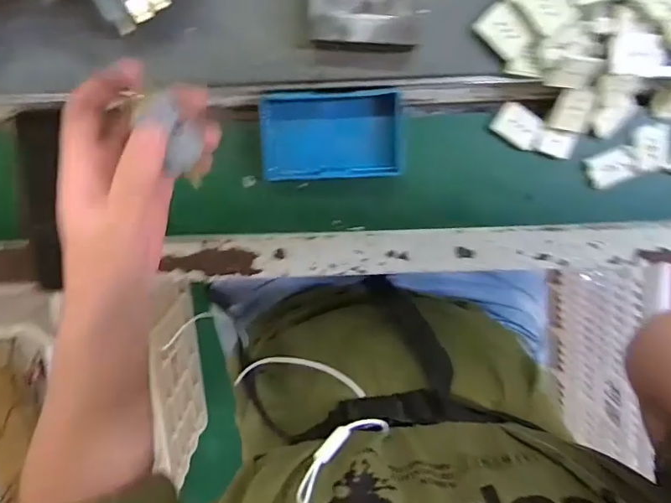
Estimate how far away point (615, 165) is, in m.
0.417
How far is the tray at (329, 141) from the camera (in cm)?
41.2
